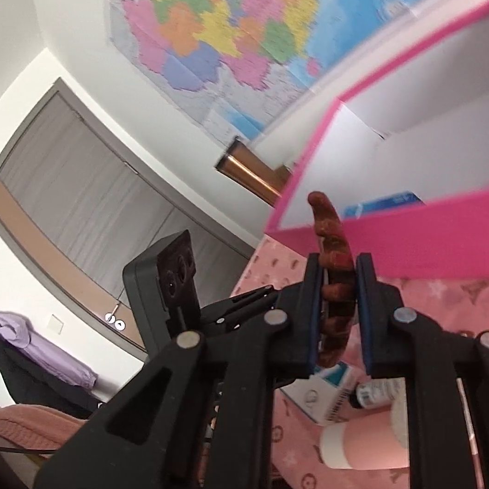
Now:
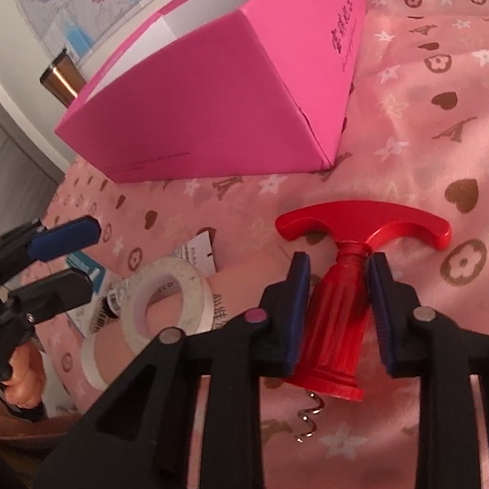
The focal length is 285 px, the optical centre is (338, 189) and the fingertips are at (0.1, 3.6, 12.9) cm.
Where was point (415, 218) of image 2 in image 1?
out of view
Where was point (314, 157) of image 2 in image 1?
out of view
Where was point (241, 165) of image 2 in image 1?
[486, 267]
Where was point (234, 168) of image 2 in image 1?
[480, 271]
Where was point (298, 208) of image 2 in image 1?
out of view
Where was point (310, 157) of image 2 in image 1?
out of view
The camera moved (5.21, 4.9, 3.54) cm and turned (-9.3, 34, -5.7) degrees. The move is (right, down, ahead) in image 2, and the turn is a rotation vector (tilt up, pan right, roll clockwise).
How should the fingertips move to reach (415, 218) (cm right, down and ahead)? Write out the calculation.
Match in image 1: out of view, so can't triangulate
Depth by eye ≈ 12.1 cm
Right of the camera = (x − centre x) × depth ÷ focal length = (415 − 338) × 12.1 ÷ 285 = 3.3 cm
Down from the camera = (y − centre y) × depth ÷ focal length = (218 − 189) × 12.1 ÷ 285 = 1.2 cm
Offset = (right, down, depth) − fingertips = (3.3, 1.2, 12.1) − (0.1, 3.6, 12.9) = (3.2, -2.4, -0.8) cm
Would closing now pinch that exact spot? no
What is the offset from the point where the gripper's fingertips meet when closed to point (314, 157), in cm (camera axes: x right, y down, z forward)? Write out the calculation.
Match in image 1: out of view, so can't triangulate
Depth by eye ≈ 16.0 cm
Right of the camera = (x − centre x) × depth ÷ focal length = (314 − 338) × 16.0 ÷ 285 = -1.3 cm
Down from the camera = (y − centre y) × depth ÷ focal length = (157 − 189) × 16.0 ÷ 285 = -1.8 cm
Offset = (right, down, depth) − fingertips = (-1.3, -1.8, 16.0) − (0.1, 3.6, 12.9) = (-1.4, -5.4, 3.1) cm
Would closing now pinch that exact spot? no
